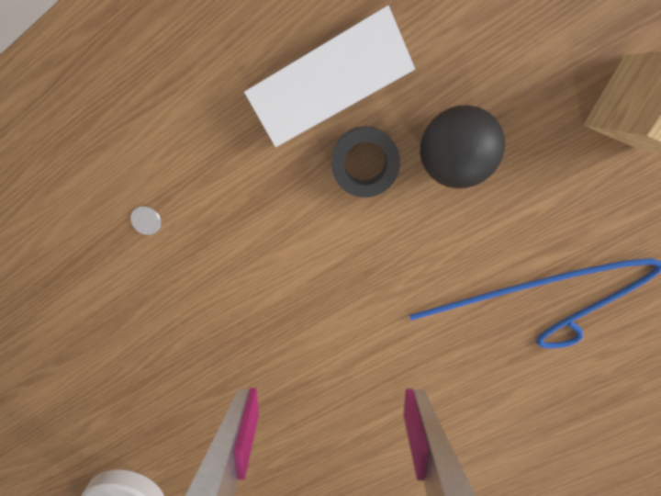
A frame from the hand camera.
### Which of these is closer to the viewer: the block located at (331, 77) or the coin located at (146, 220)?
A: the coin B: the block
B

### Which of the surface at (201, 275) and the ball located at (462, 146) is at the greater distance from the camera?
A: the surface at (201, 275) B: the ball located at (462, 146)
A

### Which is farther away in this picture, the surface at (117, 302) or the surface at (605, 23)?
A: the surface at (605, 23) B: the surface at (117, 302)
B

